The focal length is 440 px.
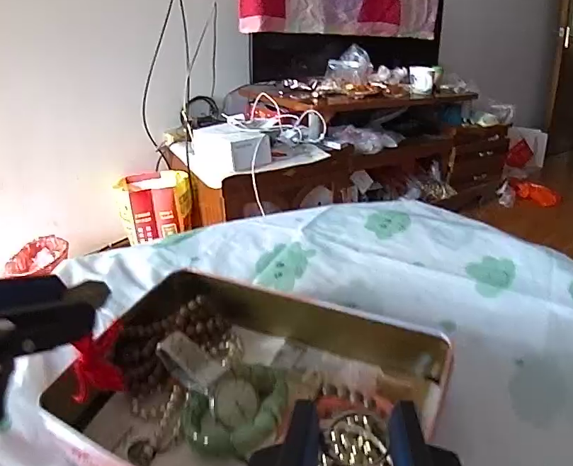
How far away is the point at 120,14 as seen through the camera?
4.084 feet

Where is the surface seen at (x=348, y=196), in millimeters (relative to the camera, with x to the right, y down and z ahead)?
(209, -128, 1486)

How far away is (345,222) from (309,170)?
867mm

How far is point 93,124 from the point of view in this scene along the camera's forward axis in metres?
1.354

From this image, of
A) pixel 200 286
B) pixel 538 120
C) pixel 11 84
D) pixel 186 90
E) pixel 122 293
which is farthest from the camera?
pixel 538 120

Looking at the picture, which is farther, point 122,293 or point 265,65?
point 265,65

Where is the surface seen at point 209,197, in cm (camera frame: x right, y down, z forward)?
(-23.2, -10.9, 128.9)

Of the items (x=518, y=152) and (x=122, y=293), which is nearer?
(x=122, y=293)

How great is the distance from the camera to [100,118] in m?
1.357

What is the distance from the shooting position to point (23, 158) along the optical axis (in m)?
1.266

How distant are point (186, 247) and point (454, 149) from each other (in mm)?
1520

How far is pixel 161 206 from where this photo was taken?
134.1 centimetres

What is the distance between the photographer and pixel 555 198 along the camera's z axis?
203.1 cm

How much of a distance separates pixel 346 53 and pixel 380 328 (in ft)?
4.823

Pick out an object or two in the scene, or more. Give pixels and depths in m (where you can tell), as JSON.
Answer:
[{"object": "metal-link watch", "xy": [354, 447], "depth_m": 0.200}, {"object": "green bangle", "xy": [257, 437]}]

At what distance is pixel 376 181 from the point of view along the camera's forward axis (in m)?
1.590

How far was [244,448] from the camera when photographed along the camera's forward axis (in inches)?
8.21

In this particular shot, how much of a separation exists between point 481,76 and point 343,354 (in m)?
2.354
